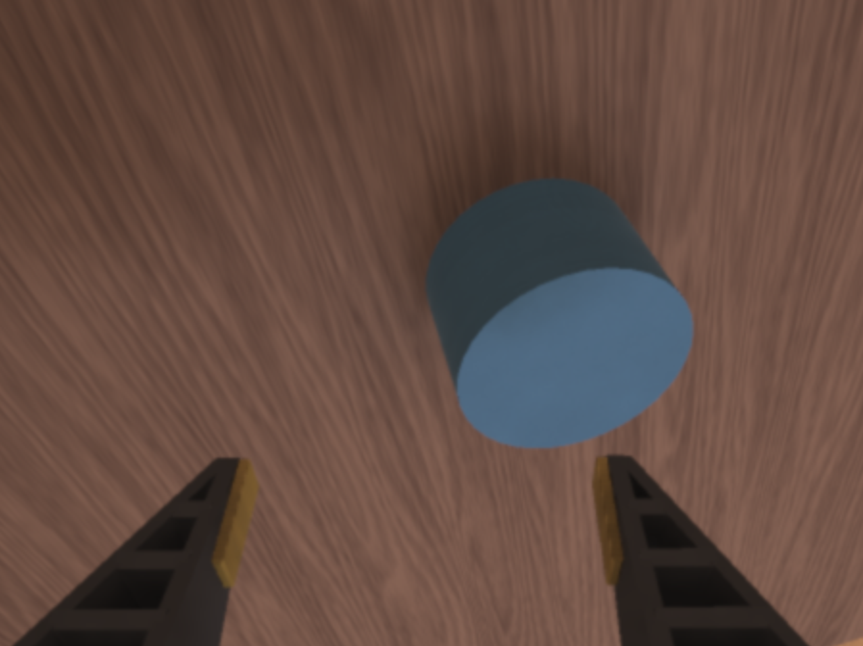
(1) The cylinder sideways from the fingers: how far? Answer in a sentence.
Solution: Lining my fingers up with the cylinder takes a sideways move of 1.0 inches to the right.
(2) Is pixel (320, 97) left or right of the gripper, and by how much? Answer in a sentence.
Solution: Lining my fingers up with pixel (320, 97) takes a sideways move of 0.9 inches to the left.
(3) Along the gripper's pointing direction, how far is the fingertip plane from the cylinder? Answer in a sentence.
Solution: The gripper's remaining advance to be level with the cylinder is 1.2 inches.
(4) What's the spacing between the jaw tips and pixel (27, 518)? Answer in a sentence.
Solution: The separation between the fingertips and pixel (27, 518) measures 5.4 inches.
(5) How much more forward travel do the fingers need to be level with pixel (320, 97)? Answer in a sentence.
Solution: To be level with pixel (320, 97), the gripper must still advance 2.2 inches.
